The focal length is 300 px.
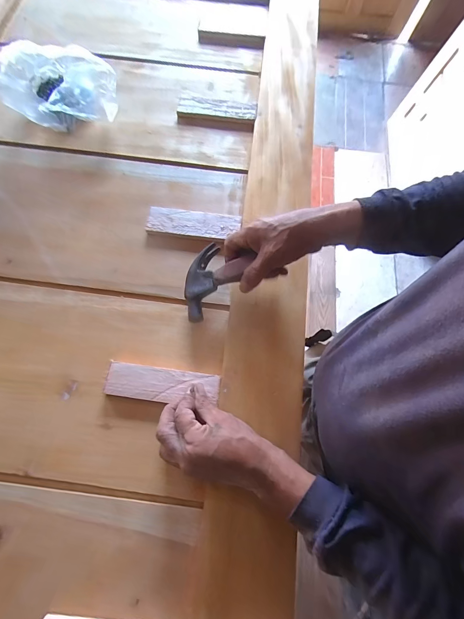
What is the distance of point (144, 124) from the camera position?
0.585m

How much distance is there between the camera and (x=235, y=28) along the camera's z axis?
0.693m

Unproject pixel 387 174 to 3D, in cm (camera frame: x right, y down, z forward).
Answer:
(99.0, -85.9, 192.9)

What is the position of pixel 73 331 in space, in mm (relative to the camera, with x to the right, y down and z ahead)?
(-236, 32, 449)

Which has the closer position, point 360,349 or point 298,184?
point 360,349

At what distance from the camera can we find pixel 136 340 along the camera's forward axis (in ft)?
1.461

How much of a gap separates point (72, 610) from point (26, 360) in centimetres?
30.4

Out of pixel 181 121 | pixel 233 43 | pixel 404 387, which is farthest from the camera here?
pixel 233 43

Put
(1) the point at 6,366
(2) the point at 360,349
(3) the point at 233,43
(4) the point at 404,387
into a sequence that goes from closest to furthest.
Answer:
(4) the point at 404,387 → (2) the point at 360,349 → (1) the point at 6,366 → (3) the point at 233,43

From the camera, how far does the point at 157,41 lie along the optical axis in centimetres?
66.7

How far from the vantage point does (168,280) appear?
0.477m

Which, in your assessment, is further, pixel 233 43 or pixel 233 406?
pixel 233 43

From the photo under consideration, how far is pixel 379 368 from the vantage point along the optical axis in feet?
0.918

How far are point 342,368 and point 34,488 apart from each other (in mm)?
408

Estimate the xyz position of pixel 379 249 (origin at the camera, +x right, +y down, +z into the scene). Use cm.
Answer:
(19.5, -7.9, 40.0)

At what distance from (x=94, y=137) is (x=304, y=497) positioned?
0.666 m

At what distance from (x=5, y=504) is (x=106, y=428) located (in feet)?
0.464

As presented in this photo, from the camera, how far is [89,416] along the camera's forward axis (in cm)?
40.9

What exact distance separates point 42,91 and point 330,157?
1642mm

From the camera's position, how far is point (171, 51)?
660mm

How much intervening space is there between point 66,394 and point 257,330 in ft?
0.912

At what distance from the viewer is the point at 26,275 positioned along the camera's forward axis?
18.65 inches

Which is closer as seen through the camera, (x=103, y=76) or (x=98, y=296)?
(x=98, y=296)
